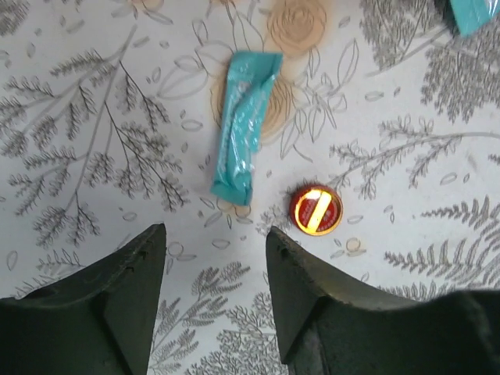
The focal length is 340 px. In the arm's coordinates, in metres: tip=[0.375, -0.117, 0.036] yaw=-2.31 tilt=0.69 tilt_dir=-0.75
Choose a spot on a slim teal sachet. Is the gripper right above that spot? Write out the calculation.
Slim teal sachet: at (255, 66)
Spot straight below the gripper: (213, 218)
Offset right in the picture ~ 0.019 m
Offset up in the picture ~ 0.074 m
Picture right, in the arm's axes = (cos(yaw), sin(yaw)) = (cos(-2.31), sin(-2.31)) = (-0.674, -0.739)
Picture up, in the arm's axes = (-sin(yaw), cos(yaw)) = (0.739, -0.674)
Move = offset right * picture right + offset up * picture up = 0.019 * (-0.674, -0.739) + 0.074 * (0.739, -0.674) = (0.042, -0.064) m
Target = tip + move = (0.375, -0.117) + (0.042, -0.064) = (0.417, -0.181) m
Distance to move = sqrt(0.042**2 + (-0.064)**2) = 0.077 m
Lined up (within 0.02 m)? 0.077 >= 0.02, so no
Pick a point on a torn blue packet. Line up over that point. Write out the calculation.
Torn blue packet: at (469, 23)
Spot straight below the gripper: (213, 218)
Offset right in the picture ~ 0.115 m
Offset up in the picture ~ 0.093 m
Picture right, in the arm's axes = (cos(yaw), sin(yaw)) = (cos(-2.31), sin(-2.31)) = (-0.674, -0.739)
Picture up, in the arm's axes = (-sin(yaw), cos(yaw)) = (0.739, -0.674)
Move = offset right * picture right + offset up * picture up = 0.115 * (-0.674, -0.739) + 0.093 * (0.739, -0.674) = (-0.009, -0.148) m
Target = tip + move = (0.375, -0.117) + (-0.009, -0.148) = (0.366, -0.265) m
Distance to move = sqrt((-0.009)**2 + (-0.148)**2) = 0.148 m
Lined up before the move (within 0.02 m)? 0.148 >= 0.02, so no
